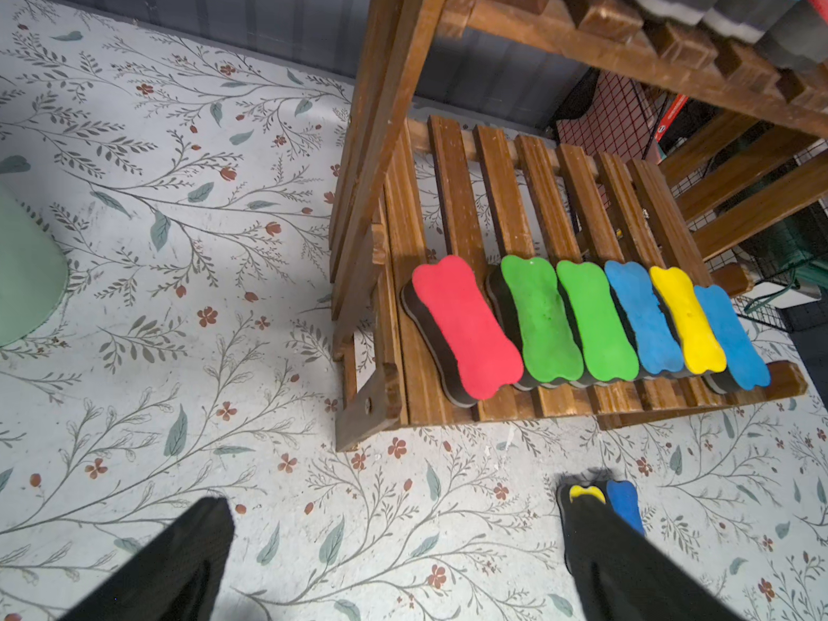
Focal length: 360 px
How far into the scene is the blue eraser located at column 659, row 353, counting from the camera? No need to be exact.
It's 20 centimetres away.
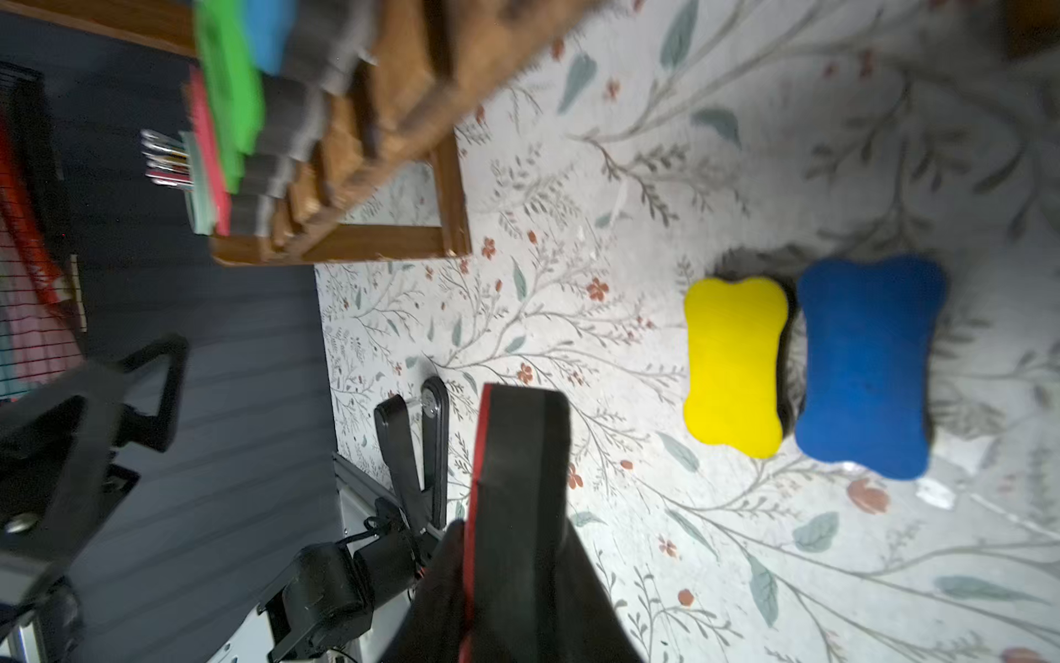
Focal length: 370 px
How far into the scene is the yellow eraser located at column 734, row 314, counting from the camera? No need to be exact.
It's 16 centimetres away.
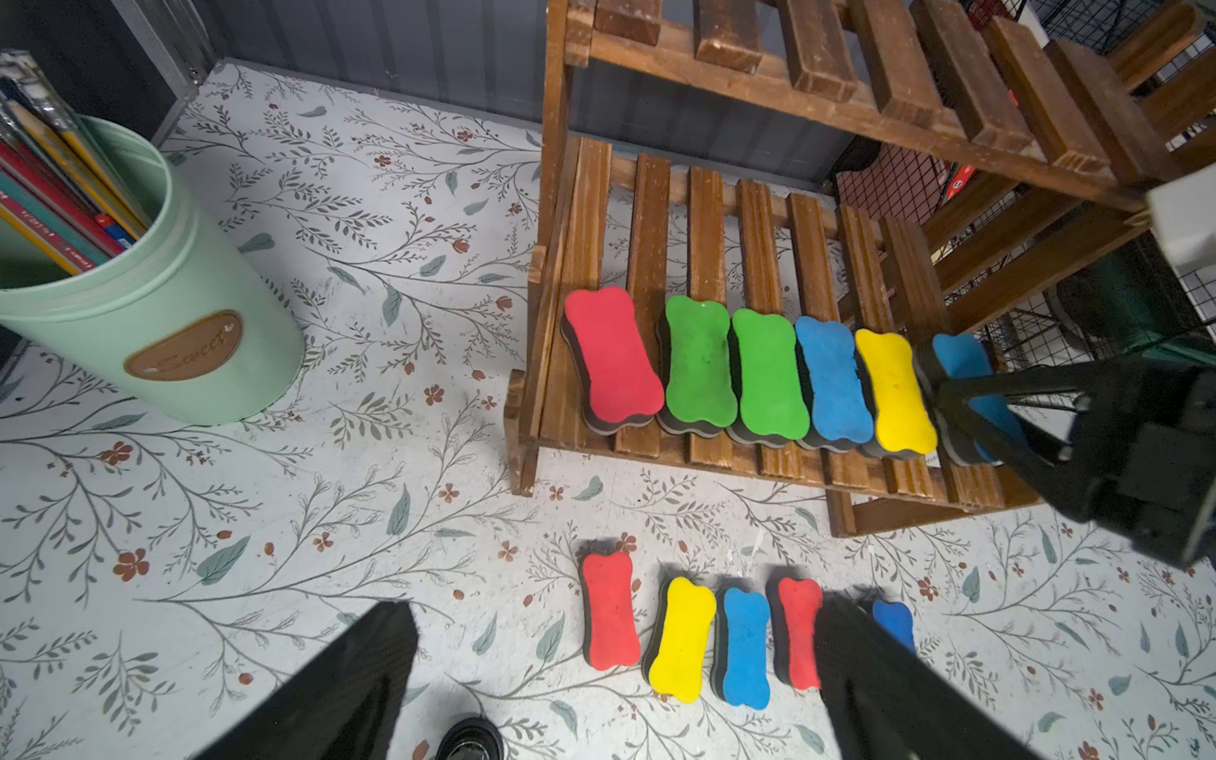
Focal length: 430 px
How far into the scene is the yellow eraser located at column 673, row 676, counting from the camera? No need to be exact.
It's 30 centimetres away.
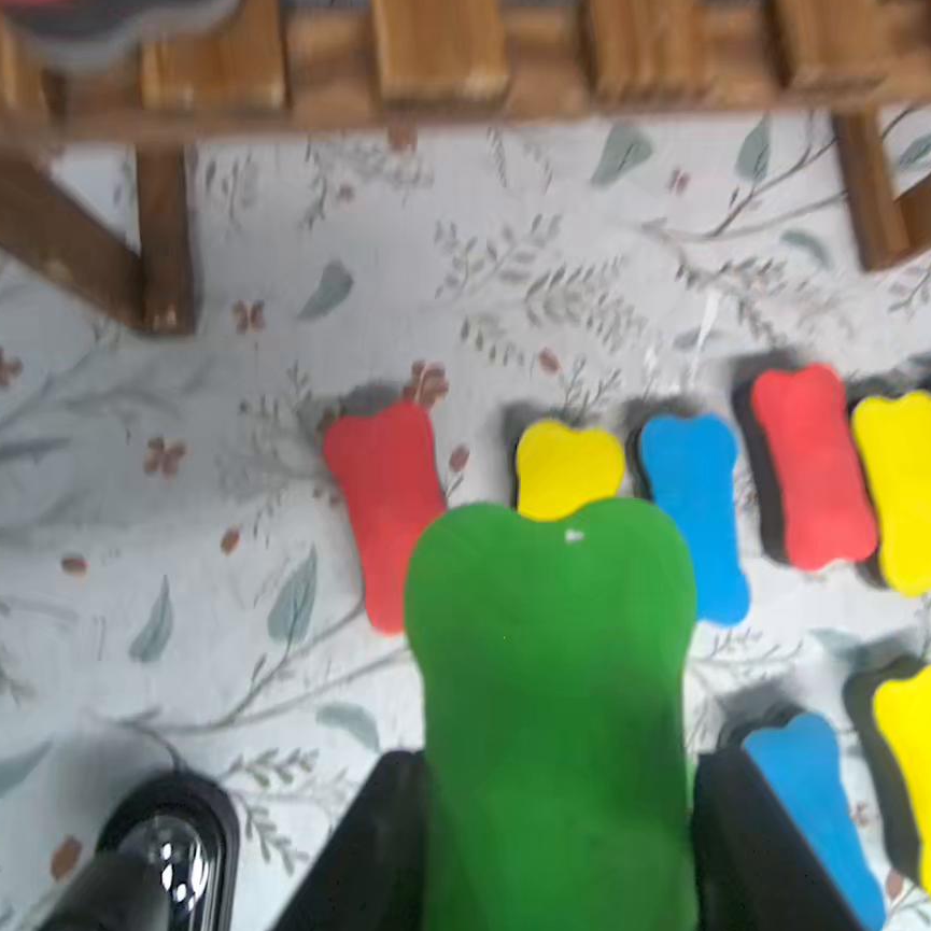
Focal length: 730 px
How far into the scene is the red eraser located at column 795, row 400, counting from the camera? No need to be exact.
It's 27 centimetres away.
